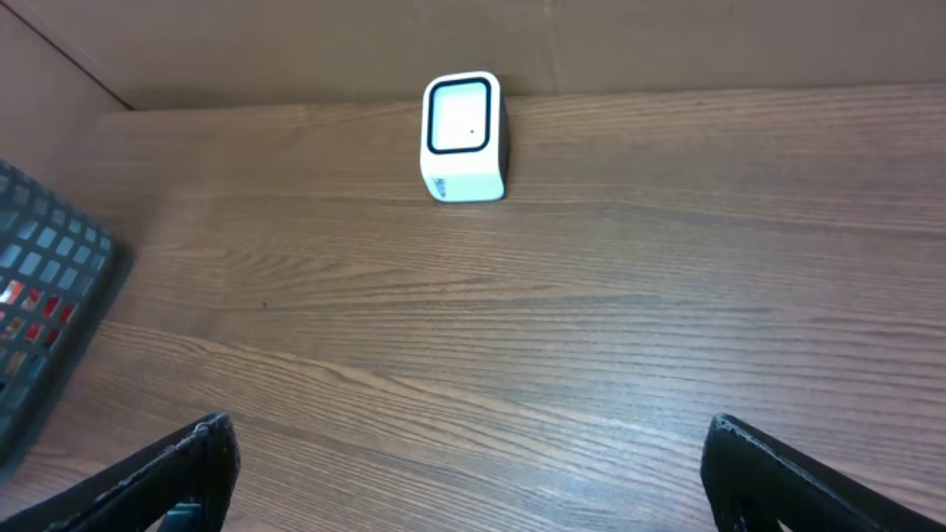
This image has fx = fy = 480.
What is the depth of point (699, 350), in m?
0.422
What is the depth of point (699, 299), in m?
0.442
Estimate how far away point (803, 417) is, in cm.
37.9
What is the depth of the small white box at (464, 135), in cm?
52.9
